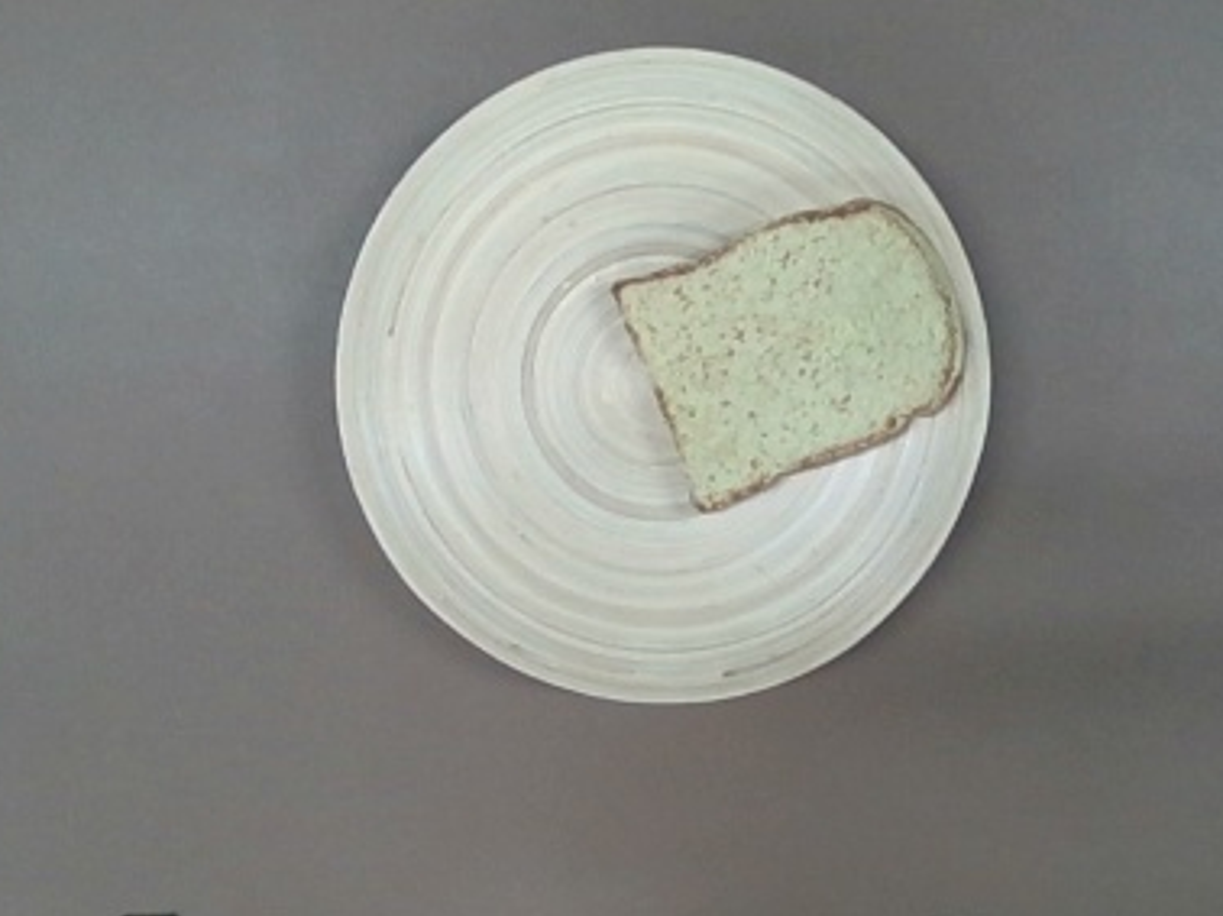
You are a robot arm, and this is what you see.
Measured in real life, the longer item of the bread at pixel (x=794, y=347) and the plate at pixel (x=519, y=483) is the plate.
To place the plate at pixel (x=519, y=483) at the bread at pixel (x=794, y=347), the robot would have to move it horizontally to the right in the image.
